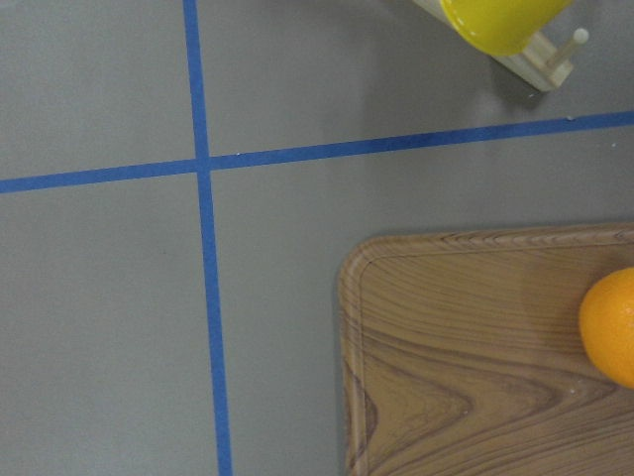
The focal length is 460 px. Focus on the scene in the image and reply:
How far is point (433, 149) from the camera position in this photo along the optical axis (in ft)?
1.09

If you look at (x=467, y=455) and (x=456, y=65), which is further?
(x=456, y=65)

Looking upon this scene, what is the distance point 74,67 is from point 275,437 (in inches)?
12.42

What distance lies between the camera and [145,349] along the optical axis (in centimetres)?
34.0

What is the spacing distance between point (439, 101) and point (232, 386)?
0.26m

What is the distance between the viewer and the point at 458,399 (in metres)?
0.31

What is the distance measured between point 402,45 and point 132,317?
11.11 inches

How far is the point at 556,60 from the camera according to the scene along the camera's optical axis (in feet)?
0.99

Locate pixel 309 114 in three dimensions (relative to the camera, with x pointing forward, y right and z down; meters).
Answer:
(0.339, -0.005, -0.092)

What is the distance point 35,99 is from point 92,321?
6.91 inches

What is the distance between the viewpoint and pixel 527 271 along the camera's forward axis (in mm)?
313

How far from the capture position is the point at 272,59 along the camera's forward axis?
1.121ft

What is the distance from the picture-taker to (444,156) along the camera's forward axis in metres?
0.33

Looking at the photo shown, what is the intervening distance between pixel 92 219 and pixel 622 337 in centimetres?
36.2

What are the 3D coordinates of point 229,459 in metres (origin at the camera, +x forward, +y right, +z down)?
(0.333, -0.064, 0.159)

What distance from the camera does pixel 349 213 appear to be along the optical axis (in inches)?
13.20

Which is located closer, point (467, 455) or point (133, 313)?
point (467, 455)

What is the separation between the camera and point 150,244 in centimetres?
34.2

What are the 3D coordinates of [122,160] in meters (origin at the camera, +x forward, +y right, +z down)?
(0.346, -0.146, -0.060)

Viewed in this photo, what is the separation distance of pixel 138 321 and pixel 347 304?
0.16 m
